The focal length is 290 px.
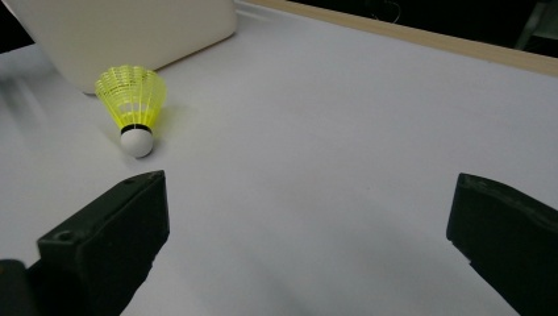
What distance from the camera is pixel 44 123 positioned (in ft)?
1.053

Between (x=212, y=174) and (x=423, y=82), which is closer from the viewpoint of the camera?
(x=212, y=174)

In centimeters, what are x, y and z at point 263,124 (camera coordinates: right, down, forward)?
(-1.4, -3.3, 27.9)

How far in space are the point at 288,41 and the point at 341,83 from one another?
0.137 m

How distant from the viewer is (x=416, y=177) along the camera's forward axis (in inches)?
8.42

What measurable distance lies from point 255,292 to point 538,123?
267 millimetres

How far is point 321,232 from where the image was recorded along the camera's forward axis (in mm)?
190

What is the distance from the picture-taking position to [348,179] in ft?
0.720

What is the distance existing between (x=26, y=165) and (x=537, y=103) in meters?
0.481

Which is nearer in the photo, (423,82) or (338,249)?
(338,249)

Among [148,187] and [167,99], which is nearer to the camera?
[148,187]

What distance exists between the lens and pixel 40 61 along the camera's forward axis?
1.466 ft

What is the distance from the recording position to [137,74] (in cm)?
27.0

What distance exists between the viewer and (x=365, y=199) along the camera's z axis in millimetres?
205

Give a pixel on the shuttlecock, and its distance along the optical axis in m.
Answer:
(134, 109), 0.262 m

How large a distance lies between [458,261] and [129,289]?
0.177 metres

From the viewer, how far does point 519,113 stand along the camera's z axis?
25.2cm

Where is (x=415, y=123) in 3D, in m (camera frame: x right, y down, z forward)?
(0.123, -0.031, 0.257)
